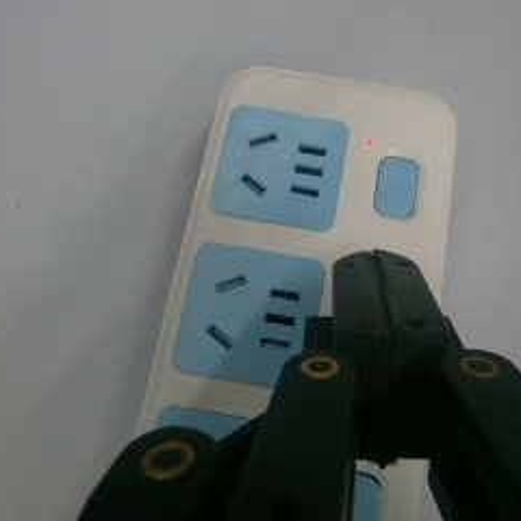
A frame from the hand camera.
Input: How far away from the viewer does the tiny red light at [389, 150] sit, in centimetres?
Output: 13.6 centimetres
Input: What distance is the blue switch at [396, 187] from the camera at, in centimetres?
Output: 13.4 centimetres
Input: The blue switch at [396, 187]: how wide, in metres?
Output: 0.012 metres
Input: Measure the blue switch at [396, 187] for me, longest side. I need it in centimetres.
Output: 1.8 centimetres
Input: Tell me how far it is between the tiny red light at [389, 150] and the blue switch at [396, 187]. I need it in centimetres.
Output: 1.2 centimetres
